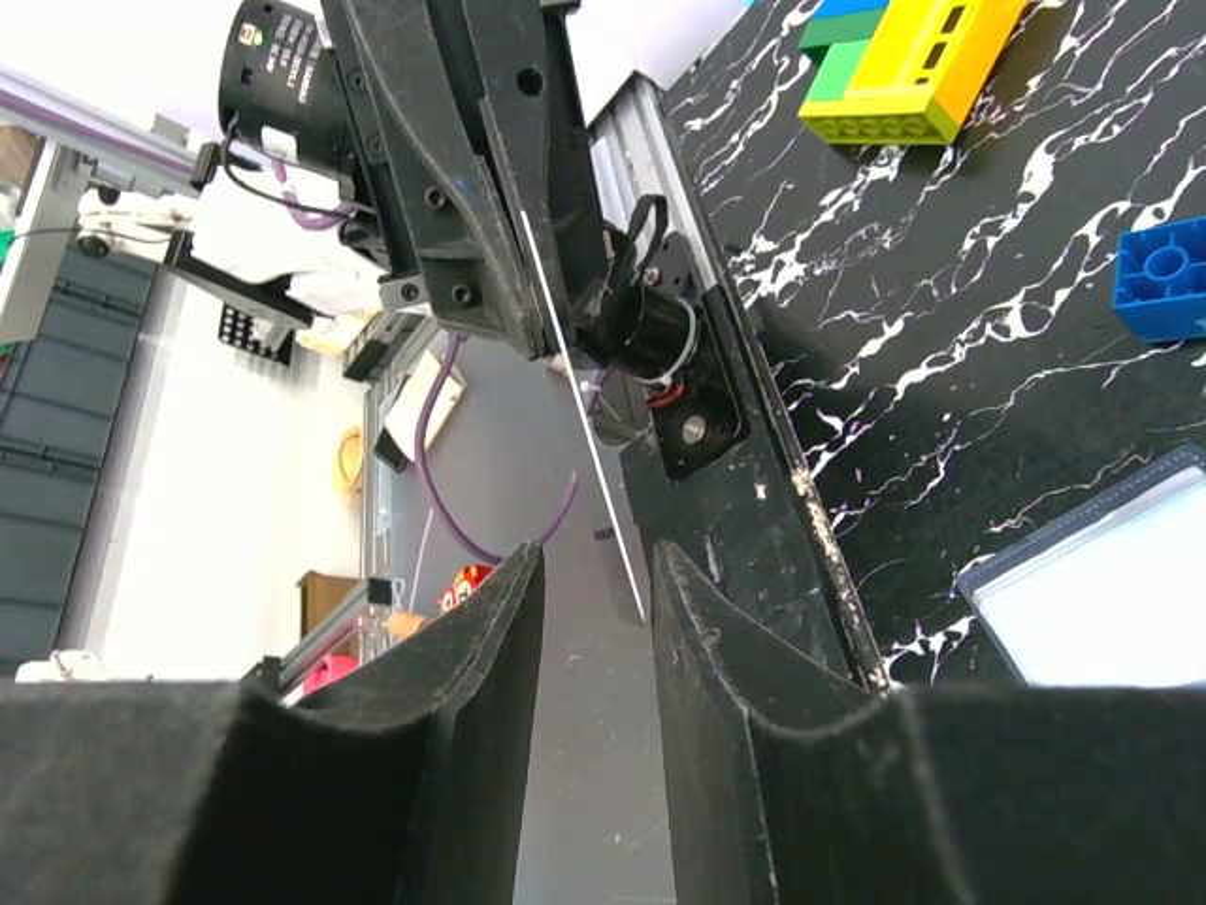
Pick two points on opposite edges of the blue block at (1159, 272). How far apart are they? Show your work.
True span ≈ 4.6 cm
Endpoints: (1159, 227), (1159, 342)
Span in pixels = 342 - 227 = 115 px
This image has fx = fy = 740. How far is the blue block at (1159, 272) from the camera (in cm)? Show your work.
Distance from the camera = focal length * true span / span in pixels = 740 * 4.6 / 115 = 29.6 cm
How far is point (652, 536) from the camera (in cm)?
51.0
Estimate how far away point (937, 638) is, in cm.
34.3
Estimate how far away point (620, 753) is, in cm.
48.1
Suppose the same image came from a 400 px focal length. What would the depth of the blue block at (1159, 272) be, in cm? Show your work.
Distance from the camera = focal length * true span / span in pixels = 400 * 4.6 / 115 = 16.0 cm
